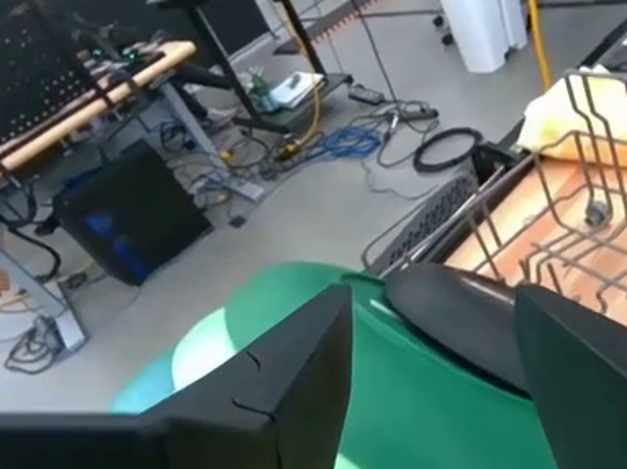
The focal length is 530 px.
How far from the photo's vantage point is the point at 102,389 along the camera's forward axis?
2.176 meters

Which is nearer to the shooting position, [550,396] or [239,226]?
[550,396]

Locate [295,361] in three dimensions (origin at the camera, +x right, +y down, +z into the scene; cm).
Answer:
(-0.2, 1.7, 7.3)

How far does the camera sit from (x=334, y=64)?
12.174 ft

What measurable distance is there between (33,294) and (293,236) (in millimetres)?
1281

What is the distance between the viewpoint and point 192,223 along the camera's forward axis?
2.689 meters

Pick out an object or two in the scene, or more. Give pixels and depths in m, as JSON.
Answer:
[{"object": "dark green plate", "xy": [416, 409], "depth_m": 0.214}]

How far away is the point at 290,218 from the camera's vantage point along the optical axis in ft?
8.187

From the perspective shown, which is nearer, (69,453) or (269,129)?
(69,453)

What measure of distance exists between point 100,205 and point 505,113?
73.06 inches

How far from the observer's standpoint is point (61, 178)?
2439 mm

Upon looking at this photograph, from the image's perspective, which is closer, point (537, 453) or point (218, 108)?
point (537, 453)

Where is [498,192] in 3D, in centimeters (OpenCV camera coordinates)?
(22.4, -5.2, 61.7)

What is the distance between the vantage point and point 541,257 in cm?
51.1

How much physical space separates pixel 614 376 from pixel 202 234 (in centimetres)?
273.2

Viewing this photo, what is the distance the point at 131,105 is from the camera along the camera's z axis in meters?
2.356

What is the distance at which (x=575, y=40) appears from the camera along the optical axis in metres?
2.566

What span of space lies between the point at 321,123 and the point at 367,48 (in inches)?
38.98
